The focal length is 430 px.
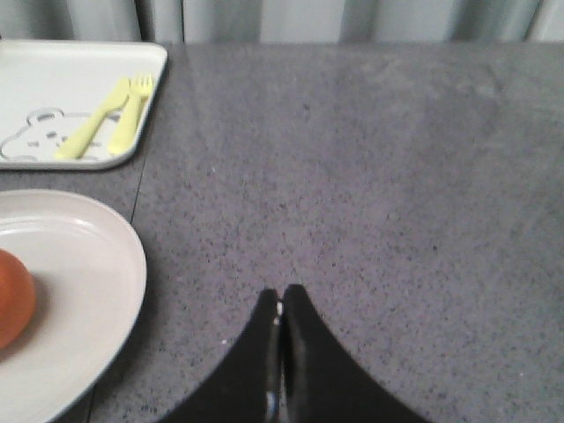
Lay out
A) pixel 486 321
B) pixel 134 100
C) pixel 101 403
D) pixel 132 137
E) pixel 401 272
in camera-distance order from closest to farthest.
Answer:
1. pixel 101 403
2. pixel 486 321
3. pixel 401 272
4. pixel 132 137
5. pixel 134 100

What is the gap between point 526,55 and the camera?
639 mm

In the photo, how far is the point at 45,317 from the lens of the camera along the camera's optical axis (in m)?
0.286

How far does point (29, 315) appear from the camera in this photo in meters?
0.265

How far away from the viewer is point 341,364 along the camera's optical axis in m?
0.077

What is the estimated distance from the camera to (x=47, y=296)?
0.981 feet

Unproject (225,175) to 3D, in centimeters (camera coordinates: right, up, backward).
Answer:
(-5.0, 2.4, -40.3)

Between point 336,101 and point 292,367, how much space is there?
1.508ft

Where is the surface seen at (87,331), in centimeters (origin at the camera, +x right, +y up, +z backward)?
(-12.2, -8.3, -28.0)

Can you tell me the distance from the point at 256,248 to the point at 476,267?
16.9 cm

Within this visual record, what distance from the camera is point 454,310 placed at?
30.3 cm

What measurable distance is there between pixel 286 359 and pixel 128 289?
23.0cm

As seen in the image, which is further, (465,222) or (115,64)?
(115,64)

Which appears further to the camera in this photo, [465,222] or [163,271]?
[465,222]

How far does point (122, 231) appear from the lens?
31.4 centimetres

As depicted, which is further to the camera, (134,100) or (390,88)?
(390,88)

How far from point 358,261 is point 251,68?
0.340 m

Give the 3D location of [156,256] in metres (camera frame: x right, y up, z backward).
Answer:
(-0.093, -0.042, -0.328)

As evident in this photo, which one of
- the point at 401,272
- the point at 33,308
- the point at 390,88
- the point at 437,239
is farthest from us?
the point at 390,88

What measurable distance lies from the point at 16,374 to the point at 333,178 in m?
0.282

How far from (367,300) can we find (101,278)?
0.189 m

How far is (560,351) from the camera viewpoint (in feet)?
0.930

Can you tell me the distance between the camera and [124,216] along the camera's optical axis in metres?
0.358
